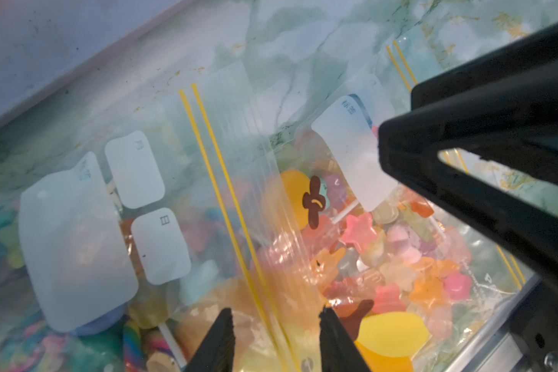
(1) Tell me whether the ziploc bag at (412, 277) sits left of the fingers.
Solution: no
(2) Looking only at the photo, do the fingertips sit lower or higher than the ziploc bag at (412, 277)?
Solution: lower
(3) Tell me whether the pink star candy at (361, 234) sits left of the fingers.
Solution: no
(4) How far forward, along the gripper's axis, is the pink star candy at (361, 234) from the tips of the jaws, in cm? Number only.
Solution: 5.5
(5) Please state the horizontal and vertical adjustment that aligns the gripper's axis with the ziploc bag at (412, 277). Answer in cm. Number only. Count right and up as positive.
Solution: (8.4, -3.3)
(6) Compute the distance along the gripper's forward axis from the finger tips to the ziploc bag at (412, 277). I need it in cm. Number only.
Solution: 5.1
